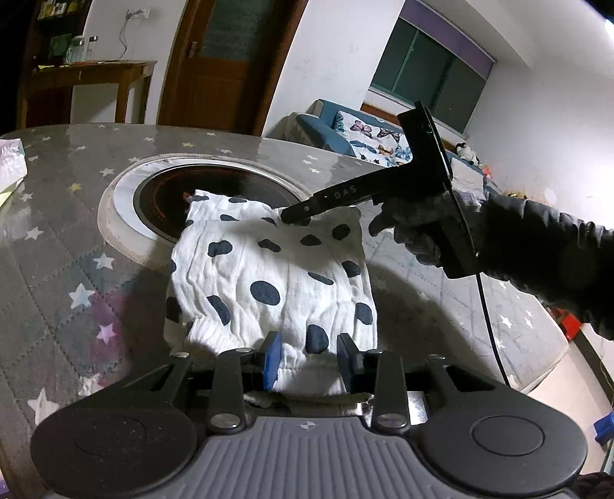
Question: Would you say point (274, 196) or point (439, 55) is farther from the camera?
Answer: Point (439, 55).

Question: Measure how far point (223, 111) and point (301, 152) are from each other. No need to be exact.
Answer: ~186 cm.

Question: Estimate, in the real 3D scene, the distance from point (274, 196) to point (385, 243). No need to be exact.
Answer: ~17 cm.

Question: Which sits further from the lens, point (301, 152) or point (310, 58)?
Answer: Point (310, 58).

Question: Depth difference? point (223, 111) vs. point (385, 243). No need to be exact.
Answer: ~162 cm.

